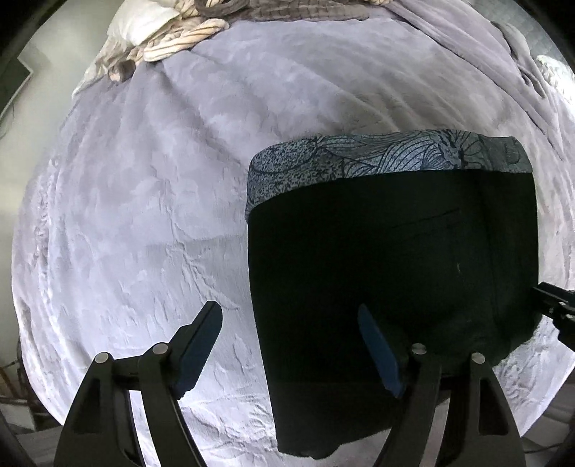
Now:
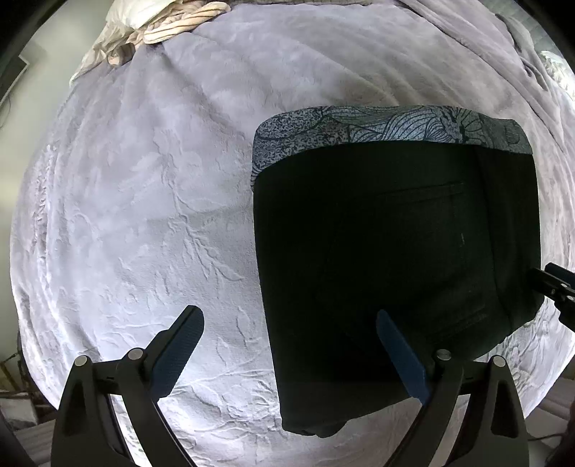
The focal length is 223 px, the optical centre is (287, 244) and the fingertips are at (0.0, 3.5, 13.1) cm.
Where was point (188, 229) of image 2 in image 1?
[186, 257]
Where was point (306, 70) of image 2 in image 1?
[303, 92]
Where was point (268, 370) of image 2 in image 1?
[264, 394]
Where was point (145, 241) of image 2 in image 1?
[143, 267]
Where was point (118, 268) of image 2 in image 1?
[118, 291]
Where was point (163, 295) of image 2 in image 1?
[162, 320]
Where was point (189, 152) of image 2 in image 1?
[186, 178]
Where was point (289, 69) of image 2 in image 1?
[285, 91]
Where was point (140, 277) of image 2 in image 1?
[139, 302]
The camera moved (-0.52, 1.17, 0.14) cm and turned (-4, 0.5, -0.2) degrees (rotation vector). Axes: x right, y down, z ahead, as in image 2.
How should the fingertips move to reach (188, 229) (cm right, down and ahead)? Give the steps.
Match in image 1: (186, 257)
Lens distortion: too large to triangulate
Estimated depth ≈ 18.3 cm
Right of the camera ≈ -8.7 cm
Down from the camera ≈ -1.3 cm
From the fingertips = (right, down, depth) − fingertips = (-8.7, -1.3, 18.3) − (0.0, 3.5, 13.1) = (-8.7, -4.8, 5.2) cm
Would the fingertips close on that exact spot? no
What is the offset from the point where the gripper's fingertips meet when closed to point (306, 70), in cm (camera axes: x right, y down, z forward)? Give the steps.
Match in image 1: (303, 92)
Lens distortion: too large to triangulate
Estimated depth ≈ 19.3 cm
Right of the camera ≈ 2.2 cm
Down from the camera ≈ -19.6 cm
From the fingertips = (right, down, depth) − fingertips = (2.2, -19.6, 19.3) − (0.0, 3.5, 13.1) = (2.2, -23.1, 6.2) cm
Would the fingertips close on that exact spot? no
